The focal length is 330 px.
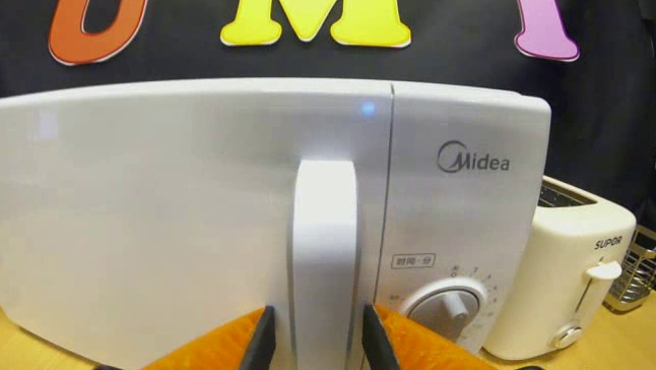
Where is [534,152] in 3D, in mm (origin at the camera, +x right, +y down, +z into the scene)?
(89, -14, 119)

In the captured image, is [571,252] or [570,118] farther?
[570,118]

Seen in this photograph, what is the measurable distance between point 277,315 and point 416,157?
104mm

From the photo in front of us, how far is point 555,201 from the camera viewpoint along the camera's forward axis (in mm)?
229

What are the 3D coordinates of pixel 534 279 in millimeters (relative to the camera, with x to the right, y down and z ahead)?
(143, 76, 184)

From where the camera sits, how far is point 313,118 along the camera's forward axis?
0.381 feet

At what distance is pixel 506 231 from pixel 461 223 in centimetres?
2.5

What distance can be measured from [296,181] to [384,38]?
47.4 cm

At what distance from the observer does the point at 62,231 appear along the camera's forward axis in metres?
0.132

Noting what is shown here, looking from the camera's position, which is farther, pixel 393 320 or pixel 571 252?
pixel 571 252

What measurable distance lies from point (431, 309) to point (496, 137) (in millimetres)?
93

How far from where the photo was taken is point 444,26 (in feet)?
1.579

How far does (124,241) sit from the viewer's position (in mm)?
133

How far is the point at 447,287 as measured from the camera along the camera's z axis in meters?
0.138

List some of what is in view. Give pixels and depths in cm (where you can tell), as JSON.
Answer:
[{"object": "basket", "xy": [634, 275]}, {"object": "toaster", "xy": [563, 275], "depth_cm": 17.3}, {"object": "closed microwave oven", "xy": [142, 226], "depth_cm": 13.0}]

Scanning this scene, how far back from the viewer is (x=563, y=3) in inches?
17.26

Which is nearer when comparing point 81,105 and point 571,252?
point 81,105

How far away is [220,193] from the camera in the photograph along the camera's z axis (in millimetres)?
125
